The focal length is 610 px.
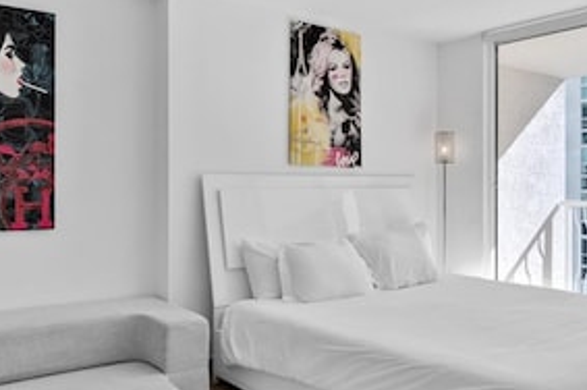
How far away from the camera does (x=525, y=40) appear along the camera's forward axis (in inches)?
197

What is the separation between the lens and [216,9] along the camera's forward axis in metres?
4.14

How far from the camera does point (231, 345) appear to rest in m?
3.79

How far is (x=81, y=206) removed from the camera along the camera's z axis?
12.5ft

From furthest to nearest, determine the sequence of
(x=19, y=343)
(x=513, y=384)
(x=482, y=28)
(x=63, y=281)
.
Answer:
(x=482, y=28), (x=63, y=281), (x=19, y=343), (x=513, y=384)

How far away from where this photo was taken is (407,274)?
4.34 meters

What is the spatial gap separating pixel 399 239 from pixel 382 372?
1793mm

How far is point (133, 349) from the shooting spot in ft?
11.7

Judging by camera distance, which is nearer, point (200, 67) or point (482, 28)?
point (200, 67)

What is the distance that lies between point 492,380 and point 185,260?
226 cm

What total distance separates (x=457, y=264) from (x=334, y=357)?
9.04 ft

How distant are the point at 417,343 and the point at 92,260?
83.6 inches

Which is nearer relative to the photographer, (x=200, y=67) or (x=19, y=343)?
(x=19, y=343)

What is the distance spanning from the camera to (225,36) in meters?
4.19

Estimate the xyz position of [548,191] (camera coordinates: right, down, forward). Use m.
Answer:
(2.34, -0.04, 5.56)

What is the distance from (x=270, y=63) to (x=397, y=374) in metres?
2.54

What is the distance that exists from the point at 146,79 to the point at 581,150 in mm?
3589

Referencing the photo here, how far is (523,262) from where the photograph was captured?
5.59 meters

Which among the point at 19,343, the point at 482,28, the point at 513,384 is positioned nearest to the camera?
the point at 513,384

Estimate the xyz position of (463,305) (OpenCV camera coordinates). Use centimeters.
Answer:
(101, 65, 365)

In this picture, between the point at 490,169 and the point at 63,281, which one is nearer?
the point at 63,281

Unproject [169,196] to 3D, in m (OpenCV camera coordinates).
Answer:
(-0.80, 0.00, 3.95)

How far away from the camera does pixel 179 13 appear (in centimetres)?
396
